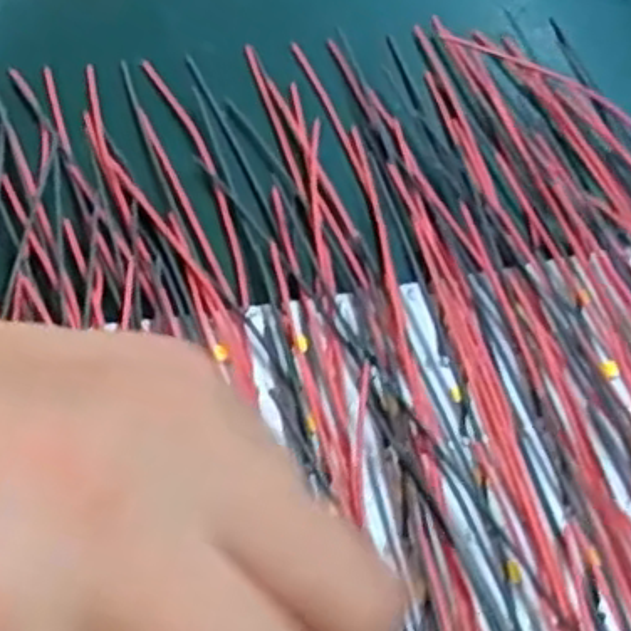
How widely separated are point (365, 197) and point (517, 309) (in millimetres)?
59

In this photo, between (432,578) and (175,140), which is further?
(175,140)

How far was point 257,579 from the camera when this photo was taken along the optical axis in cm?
15.0

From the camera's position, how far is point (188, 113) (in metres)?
0.329

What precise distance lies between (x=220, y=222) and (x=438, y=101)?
85 mm

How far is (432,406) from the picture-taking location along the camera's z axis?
0.255 meters

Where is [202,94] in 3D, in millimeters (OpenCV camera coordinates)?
(-37, -73, 332)

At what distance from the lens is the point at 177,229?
296 mm

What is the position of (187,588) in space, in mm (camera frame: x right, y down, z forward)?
(-17, 36, 143)

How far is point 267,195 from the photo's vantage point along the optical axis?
303 mm

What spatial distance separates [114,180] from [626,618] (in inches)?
7.36

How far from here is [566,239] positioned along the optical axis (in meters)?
0.283

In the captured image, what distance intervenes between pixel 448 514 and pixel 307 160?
12.3 centimetres

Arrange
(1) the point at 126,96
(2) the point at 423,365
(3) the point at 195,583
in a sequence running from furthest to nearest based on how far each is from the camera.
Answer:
1. (1) the point at 126,96
2. (2) the point at 423,365
3. (3) the point at 195,583

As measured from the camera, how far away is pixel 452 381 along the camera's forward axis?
0.260m

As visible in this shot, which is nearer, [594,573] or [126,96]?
[594,573]

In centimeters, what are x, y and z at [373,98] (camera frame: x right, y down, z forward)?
(1.9, -7.2, 32.7)

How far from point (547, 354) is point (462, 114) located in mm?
96

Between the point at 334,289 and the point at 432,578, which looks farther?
the point at 334,289

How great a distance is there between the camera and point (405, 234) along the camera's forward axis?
287mm

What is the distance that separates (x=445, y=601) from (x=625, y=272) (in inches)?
4.15

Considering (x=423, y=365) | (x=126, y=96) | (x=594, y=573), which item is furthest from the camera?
(x=126, y=96)

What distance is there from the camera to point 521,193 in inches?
11.58
